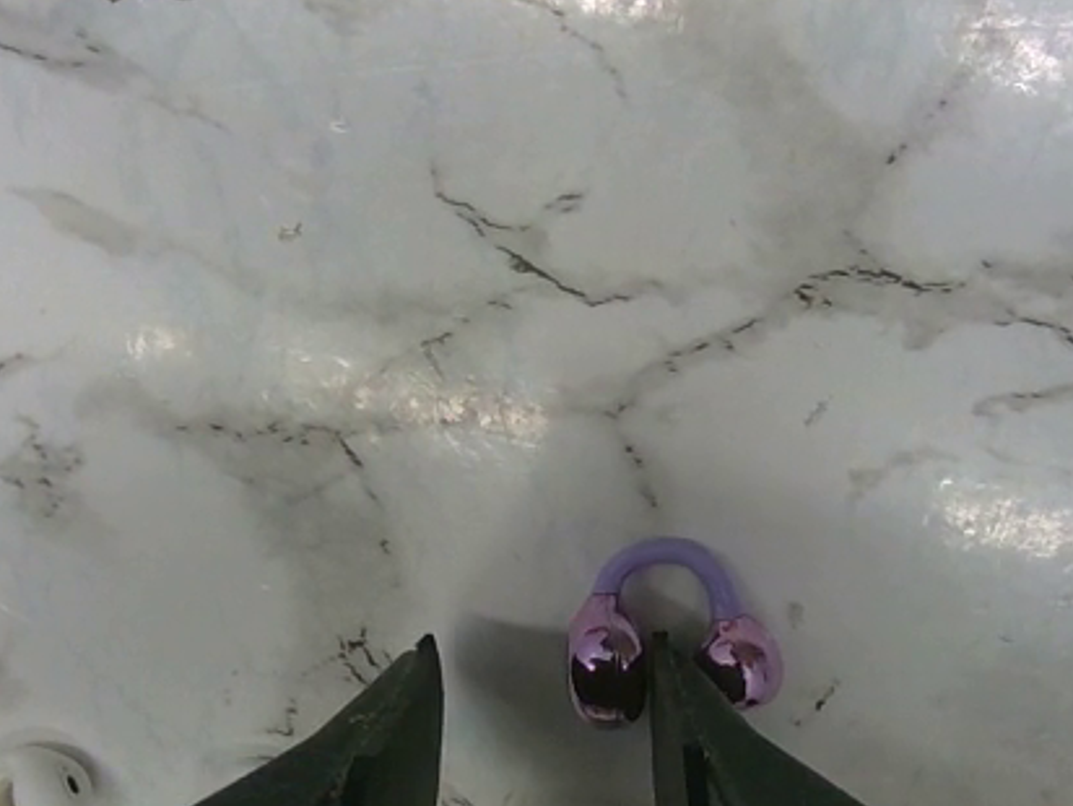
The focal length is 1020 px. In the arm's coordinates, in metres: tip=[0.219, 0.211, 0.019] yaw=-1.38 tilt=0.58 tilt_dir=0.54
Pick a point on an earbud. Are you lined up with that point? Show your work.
Earbud: pixel (739, 656)
Going straight down, the gripper lands at: (556, 658)
Gap right in the image ~ 0.027 m
Gap up in the image ~ 0.005 m
Image right, in the arm's axes = (cos(yaw), sin(yaw)) = (cos(-1.38), sin(-1.38)) = (0.190, -0.982)
Image up, in the arm's axes = (-sin(yaw), cos(yaw)) = (0.982, 0.190)
Move = gap right * image right + gap up * image up = 0.027 * (0.190, -0.982) + 0.005 * (0.982, 0.190) = (0.010, -0.026) m
Target = tip + move = (0.219, 0.211) + (0.010, -0.026) = (0.229, 0.185) m
Length of the move = sqrt(0.010**2 + (-0.026)**2) = 0.028 m
Lined up (within 0.02 m)? 0.028 >= 0.02, so no
